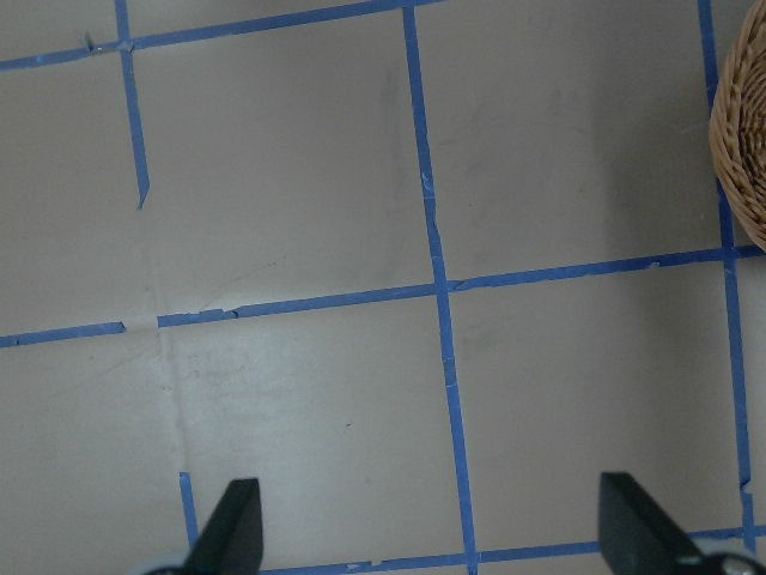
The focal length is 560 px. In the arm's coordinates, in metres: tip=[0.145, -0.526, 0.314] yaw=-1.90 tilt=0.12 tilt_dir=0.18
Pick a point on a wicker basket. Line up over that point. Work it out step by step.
Wicker basket: pixel (740, 185)
Where the gripper would land: (423, 353)
Error right in the image ~ 0.222 m
Error up in the image ~ 0.123 m
Image right, in the arm's axes = (cos(yaw), sin(yaw)) = (cos(-1.90), sin(-1.90)) = (-0.323, -0.946)
Image up, in the arm's axes = (-sin(yaw), cos(yaw)) = (0.946, -0.323)
Move = error right * image right + error up * image up = 0.222 * (-0.323, -0.946) + 0.123 * (0.946, -0.323) = (0.045, -0.250) m
Target = tip + move = (0.145, -0.526) + (0.045, -0.250) = (0.190, -0.776) m
Length of the move = sqrt(0.045**2 + (-0.250)**2) = 0.254 m
Already lined up (within 0.02 m)? 0.254 >= 0.02, so no
